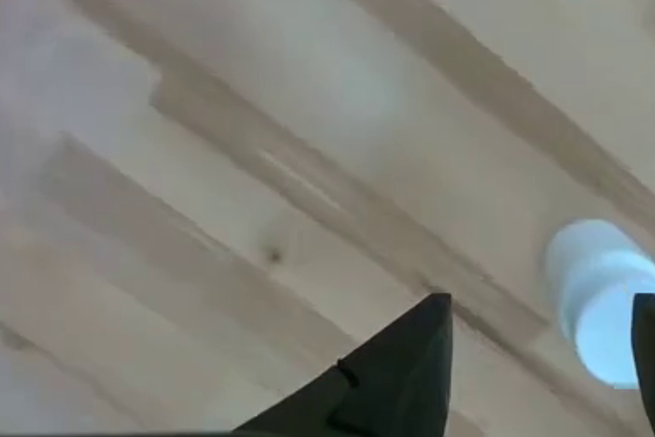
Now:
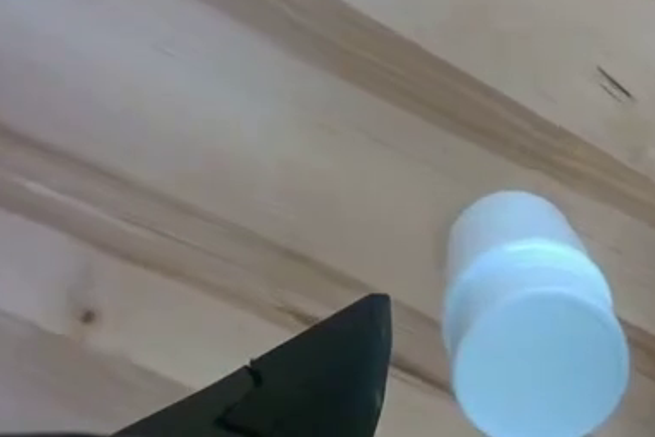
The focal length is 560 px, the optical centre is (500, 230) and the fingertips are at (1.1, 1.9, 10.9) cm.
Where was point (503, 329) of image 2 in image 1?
[602, 320]
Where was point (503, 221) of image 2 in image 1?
[597, 243]
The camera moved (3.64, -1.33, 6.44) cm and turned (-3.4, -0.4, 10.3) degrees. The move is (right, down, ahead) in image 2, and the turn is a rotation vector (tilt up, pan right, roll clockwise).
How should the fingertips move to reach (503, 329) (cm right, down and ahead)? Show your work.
Match in image 1: (602, 320)
Lens distortion: small
Without the rotation = (602, 320) rotated by (3.4, 0.4, -10.3) degrees = (617, 267)
Disparity in x = 617 - 503 = 114 px
Pixels from centre = 617 - 500 = 117 px
Depth = (focal length * move right - pixels from centre * move ahead) / disparity = (560 * 3.64 - 117 * 6.44) / 114 = (2038.4 - 753.48) / 114 = 1284.92 / 114 = 11.3 cm
Right of the camera = (x - centre x) * depth / focal length = (503 - 500) * 11.3 / 560 = 0.1 cm
Down from the camera = (y - centre y) * depth / focal length = (329 - 230) * 11.3 / 560 = 2.0 cm
From the fingertips = (right, down, depth) - fingertips = (0.1, 2.0, 11.3) - (1.1, 1.9, 10.9) = (-1.0, 0.1, 0.4) cm
Is that point where the fingertips would close? yes
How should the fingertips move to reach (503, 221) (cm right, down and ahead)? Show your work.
Match in image 1: (597, 243)
Lens distortion: small
Without the rotation = (597, 243) rotated by (3.4, 0.4, -10.3) degrees = (599, 192)
Disparity in x = 599 - 503 = 96 px
Pixels from centre = 599 - 500 = 99 px
Depth = (focal length * move right - pixels from centre * move ahead) / disparity = (560 * 3.64 - 99 * 6.44) / 96 = (2038.4 - 637.56) / 96 = 1400.84 / 96 = 14.6 cm
Right of the camera = (x - centre x) * depth / focal length = (503 - 500) * 14.6 / 560 = 0.1 cm
Down from the camera = (y - centre y) * depth / focal length = (221 - 230) * 14.6 / 560 = -0.2 cm
From the fingertips = (right, down, depth) - fingertips = (0.1, -0.2, 14.6) - (1.1, 1.9, 10.9) = (-1.0, -2.1, 3.7) cm
Is that point where the fingertips would close? no
